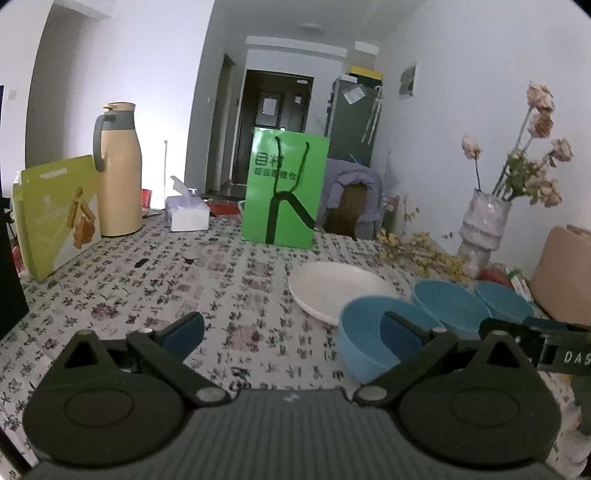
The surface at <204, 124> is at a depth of 304 cm.
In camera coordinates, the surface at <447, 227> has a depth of 146 cm.
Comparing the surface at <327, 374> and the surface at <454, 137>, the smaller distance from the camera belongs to the surface at <327, 374>.
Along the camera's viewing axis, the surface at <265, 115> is 465 cm out.
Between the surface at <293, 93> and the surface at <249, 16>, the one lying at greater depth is the surface at <293, 93>.
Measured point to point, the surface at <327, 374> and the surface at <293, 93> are 510 cm apart.
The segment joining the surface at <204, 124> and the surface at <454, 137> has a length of 278 cm.
